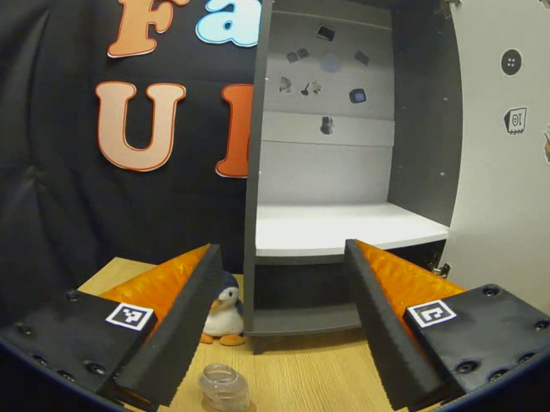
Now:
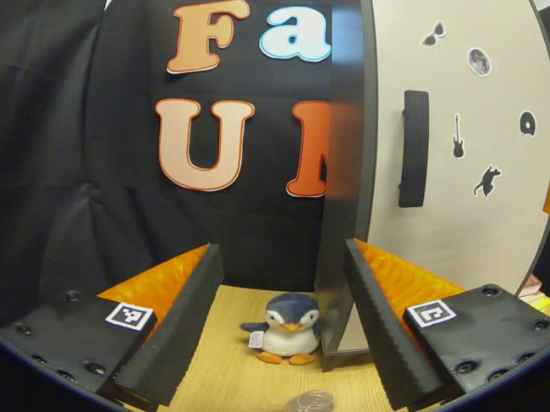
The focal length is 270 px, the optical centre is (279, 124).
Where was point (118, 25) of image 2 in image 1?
[67, 12]
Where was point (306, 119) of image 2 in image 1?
[235, 101]
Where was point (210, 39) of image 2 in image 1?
[149, 24]
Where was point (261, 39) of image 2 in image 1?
[197, 25]
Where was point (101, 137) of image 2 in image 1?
[47, 121]
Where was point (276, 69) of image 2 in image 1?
[209, 54]
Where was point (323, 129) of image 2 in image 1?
[250, 111]
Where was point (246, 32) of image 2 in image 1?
[184, 18]
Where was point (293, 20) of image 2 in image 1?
[230, 7]
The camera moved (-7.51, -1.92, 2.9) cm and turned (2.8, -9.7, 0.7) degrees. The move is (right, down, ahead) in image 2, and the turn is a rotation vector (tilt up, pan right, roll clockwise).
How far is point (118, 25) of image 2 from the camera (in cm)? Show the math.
In image 1: (67, 12)
Lens distortion: too large to triangulate
Estimated depth ≈ 85.7 cm
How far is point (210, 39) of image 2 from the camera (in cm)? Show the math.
In image 1: (149, 24)
Lens distortion: too large to triangulate
Estimated depth ≈ 83.3 cm
